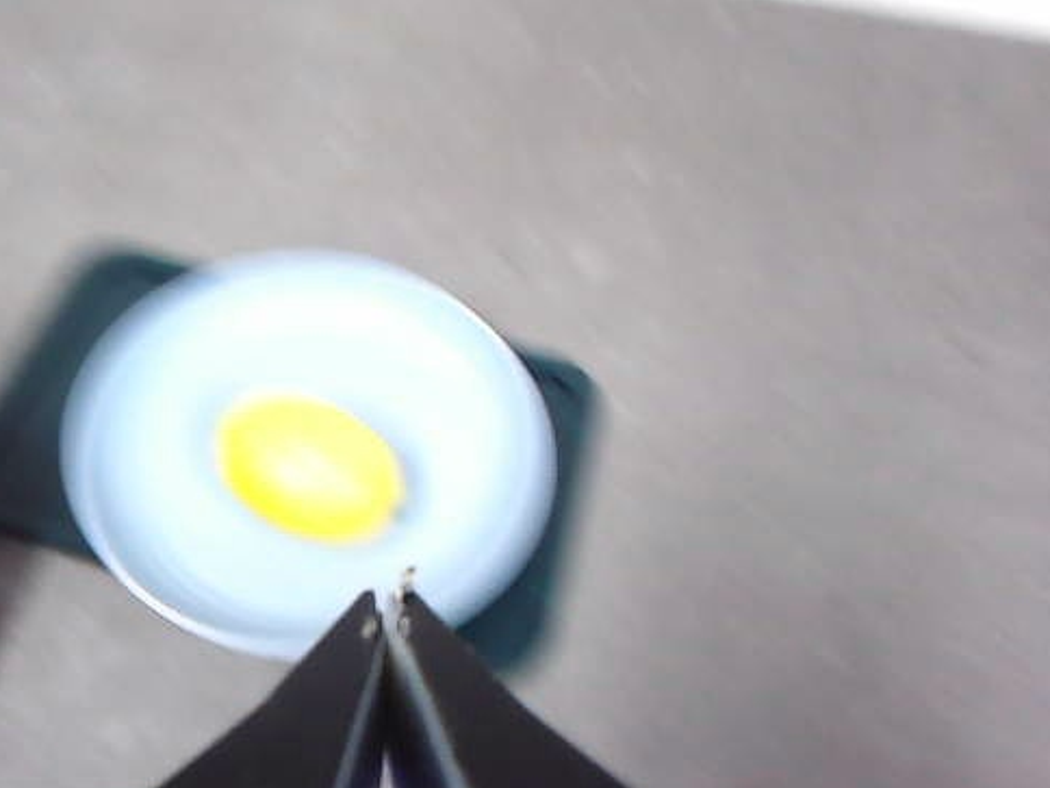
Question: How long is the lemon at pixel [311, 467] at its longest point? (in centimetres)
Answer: approx. 7.9 centimetres

